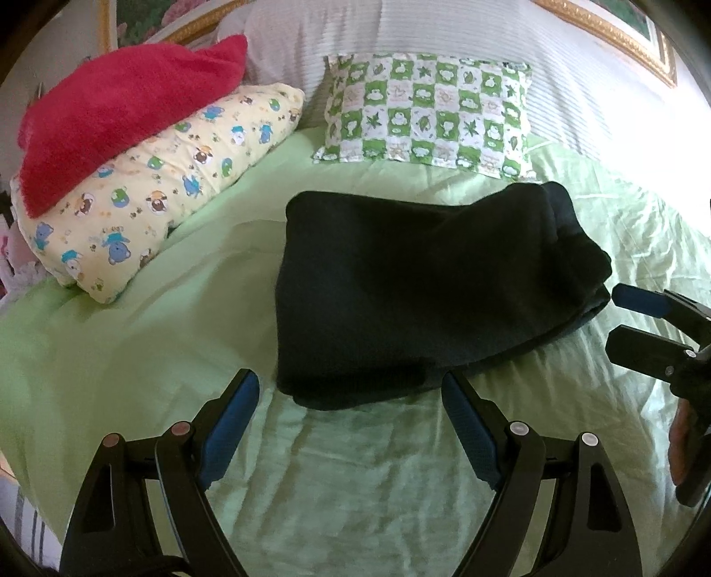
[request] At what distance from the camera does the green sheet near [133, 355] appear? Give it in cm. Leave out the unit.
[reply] 16.9
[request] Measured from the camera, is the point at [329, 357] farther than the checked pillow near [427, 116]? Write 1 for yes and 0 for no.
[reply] 0
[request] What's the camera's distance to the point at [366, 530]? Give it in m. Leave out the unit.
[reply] 0.099
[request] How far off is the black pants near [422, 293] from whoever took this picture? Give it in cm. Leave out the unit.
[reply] 13.9
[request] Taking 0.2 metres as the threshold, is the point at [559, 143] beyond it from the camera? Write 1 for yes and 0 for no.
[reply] 1
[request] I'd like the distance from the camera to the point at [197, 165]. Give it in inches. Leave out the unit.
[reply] 11.6
